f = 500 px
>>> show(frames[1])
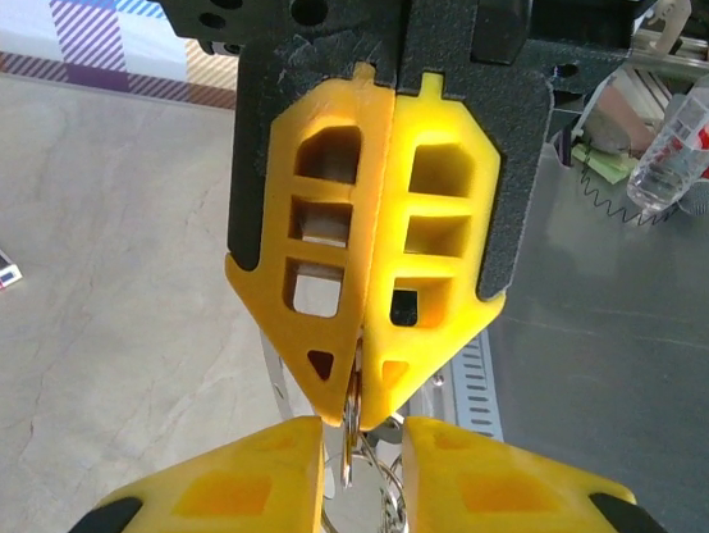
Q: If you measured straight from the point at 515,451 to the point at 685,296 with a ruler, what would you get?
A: ~63.0 centimetres
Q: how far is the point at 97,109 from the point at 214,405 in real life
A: Roughly 44.2 centimetres in a straight line.
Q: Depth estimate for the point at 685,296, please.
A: I'd estimate 58.8 centimetres.
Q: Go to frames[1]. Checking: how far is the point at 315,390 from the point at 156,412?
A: They're about 35.5 centimetres apart.
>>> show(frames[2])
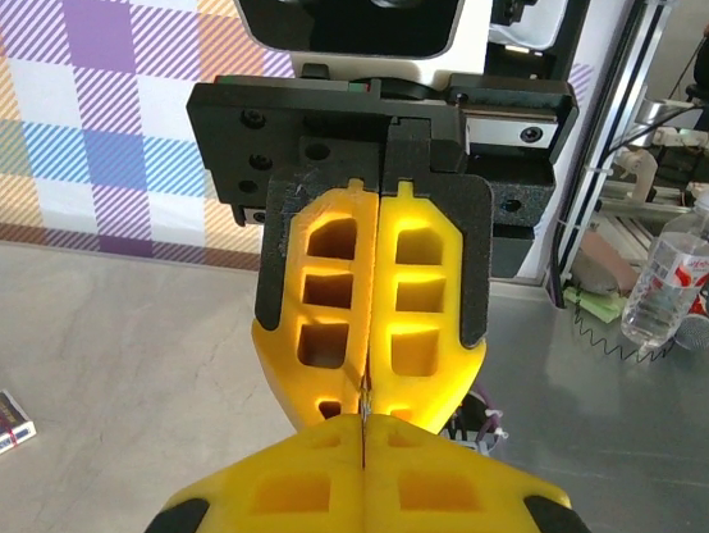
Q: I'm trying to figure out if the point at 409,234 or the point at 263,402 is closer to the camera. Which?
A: The point at 409,234 is in front.
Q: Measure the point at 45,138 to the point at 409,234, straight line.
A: Estimated: 80.6 centimetres.
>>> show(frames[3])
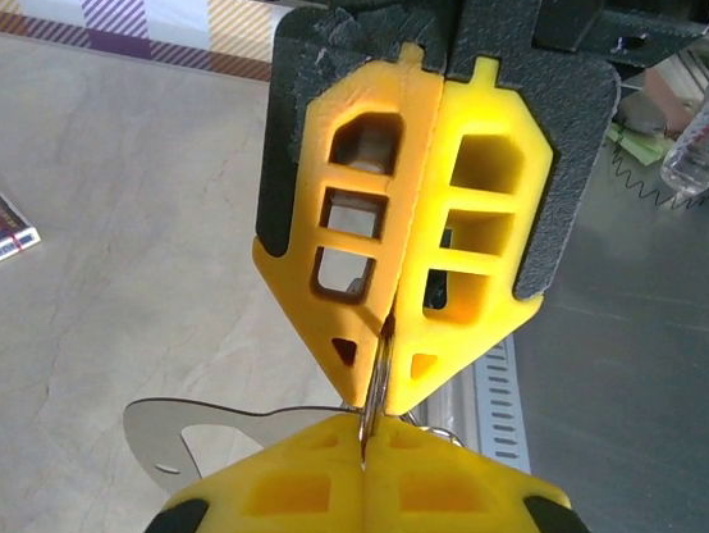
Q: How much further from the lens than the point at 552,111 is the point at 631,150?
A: About 60.9 centimetres.
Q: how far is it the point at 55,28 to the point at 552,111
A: My estimate is 85.3 centimetres.
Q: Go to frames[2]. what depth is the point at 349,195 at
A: It's about 11.5 centimetres away.
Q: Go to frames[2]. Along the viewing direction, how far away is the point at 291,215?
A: 11.4 centimetres, roughly.
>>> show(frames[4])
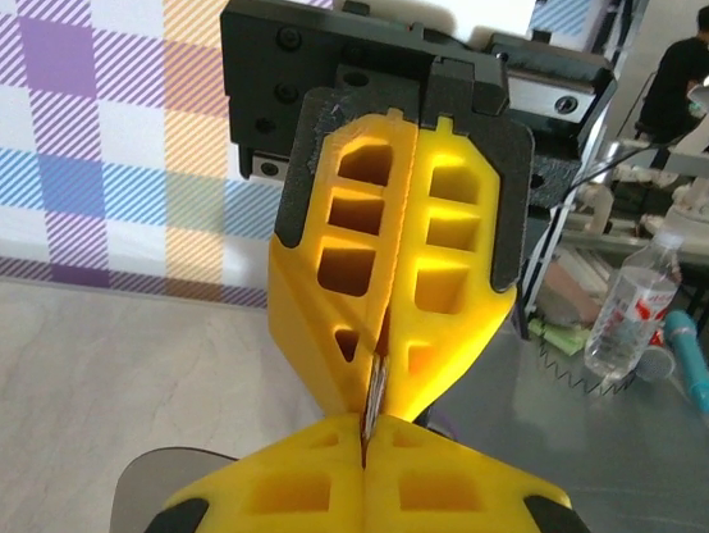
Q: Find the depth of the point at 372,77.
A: Approximately 12.3 centimetres.
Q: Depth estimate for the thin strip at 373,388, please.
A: Maybe 9.1 centimetres.
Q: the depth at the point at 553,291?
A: Estimated at 83.8 centimetres.
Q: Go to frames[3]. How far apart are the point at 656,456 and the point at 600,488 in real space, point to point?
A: Somewhere around 6.6 centimetres.
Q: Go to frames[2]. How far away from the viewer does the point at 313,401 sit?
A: It's roughly 10.5 centimetres from the lens.
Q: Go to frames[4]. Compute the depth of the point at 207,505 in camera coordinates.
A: Close to 6.4 centimetres.
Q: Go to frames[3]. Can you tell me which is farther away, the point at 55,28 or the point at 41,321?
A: My answer is the point at 55,28.
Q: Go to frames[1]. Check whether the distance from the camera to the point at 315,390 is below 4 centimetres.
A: No.
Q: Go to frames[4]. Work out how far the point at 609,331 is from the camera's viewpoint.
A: I'd say 69.7 centimetres.
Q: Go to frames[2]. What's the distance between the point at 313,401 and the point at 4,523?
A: approx 44.9 centimetres
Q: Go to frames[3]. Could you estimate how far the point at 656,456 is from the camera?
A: About 42.0 centimetres.
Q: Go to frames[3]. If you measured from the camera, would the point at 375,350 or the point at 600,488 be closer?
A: The point at 375,350 is closer to the camera.
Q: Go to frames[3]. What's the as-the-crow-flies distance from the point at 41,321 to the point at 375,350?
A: Around 41.3 centimetres.
